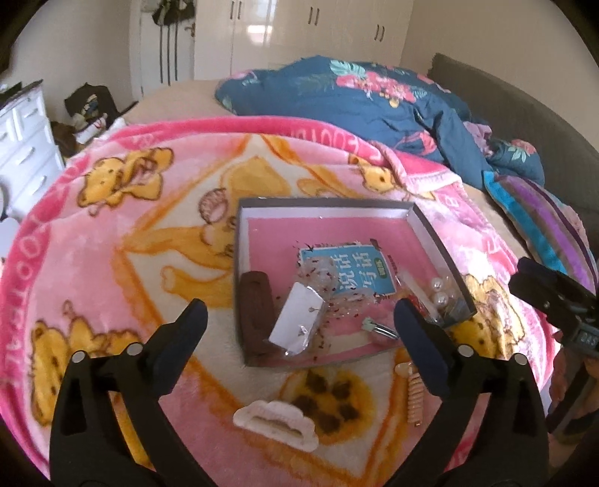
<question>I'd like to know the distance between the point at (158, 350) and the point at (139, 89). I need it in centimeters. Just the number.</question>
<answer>349.1</answer>
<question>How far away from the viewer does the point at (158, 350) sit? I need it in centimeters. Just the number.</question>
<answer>6.4</answer>
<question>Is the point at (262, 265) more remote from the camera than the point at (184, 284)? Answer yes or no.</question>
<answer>yes</answer>
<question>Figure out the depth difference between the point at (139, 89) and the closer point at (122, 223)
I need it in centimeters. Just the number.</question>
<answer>173.4</answer>
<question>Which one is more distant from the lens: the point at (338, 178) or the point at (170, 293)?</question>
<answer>point at (338, 178)</answer>
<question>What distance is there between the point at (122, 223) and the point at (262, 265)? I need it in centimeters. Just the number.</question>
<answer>23.6</answer>
